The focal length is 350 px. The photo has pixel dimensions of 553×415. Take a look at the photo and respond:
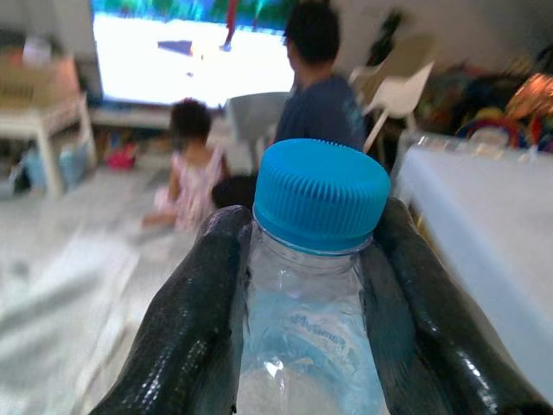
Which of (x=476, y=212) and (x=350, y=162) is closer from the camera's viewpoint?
(x=350, y=162)

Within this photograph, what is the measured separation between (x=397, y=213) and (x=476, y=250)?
0.26 metres

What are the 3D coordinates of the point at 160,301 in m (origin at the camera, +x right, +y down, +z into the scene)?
(-0.021, 0.017, 0.062)

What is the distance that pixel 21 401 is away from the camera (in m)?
0.86

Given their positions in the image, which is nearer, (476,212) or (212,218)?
(212,218)

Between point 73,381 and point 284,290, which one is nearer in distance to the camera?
point 284,290

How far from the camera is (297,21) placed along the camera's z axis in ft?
3.18

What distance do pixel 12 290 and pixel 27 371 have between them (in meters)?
0.35

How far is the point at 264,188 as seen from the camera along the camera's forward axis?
2.93 inches

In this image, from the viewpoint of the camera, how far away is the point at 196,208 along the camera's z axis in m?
1.53

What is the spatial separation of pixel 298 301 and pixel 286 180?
1.45 inches

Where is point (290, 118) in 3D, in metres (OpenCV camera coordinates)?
(0.044, -0.256, 1.044)

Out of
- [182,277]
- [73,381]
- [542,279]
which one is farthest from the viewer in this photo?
[73,381]

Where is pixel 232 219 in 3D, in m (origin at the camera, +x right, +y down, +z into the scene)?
(-0.009, 0.003, 0.077)

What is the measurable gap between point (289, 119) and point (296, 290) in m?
1.00

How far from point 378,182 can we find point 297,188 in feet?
0.06

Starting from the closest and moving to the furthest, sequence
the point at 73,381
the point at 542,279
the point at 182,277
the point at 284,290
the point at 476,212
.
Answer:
the point at 182,277 → the point at 284,290 → the point at 542,279 → the point at 476,212 → the point at 73,381

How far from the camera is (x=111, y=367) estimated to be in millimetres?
949

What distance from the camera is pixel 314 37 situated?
0.97 m

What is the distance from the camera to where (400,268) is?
0.07m

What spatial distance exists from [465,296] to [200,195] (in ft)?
4.92

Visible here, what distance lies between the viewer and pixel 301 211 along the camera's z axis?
0.225 ft

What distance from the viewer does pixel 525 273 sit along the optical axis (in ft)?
0.80
